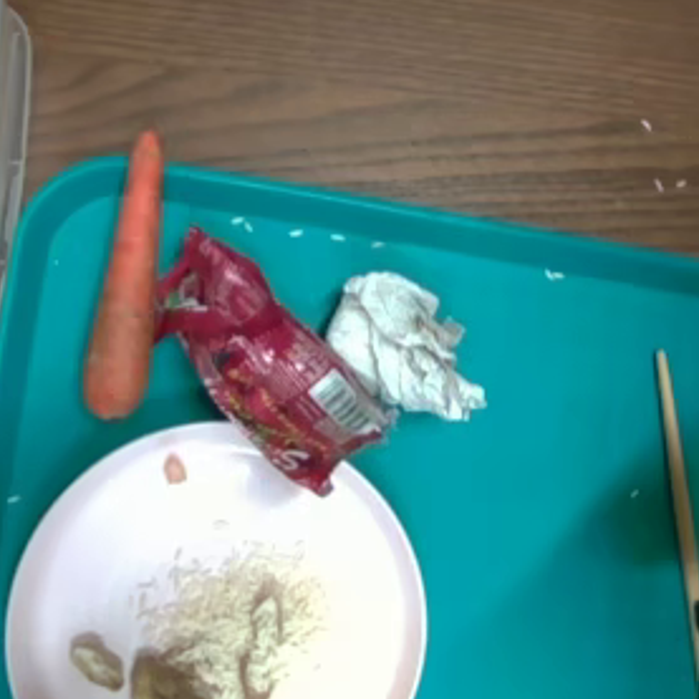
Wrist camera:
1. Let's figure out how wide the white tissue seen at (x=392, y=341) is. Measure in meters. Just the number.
0.043
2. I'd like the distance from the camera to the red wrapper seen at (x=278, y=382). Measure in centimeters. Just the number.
37.5
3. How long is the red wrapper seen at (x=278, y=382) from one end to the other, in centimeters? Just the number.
11.5
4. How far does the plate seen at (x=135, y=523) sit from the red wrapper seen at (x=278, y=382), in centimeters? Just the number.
9.2
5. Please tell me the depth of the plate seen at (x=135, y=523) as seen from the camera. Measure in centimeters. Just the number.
37.5
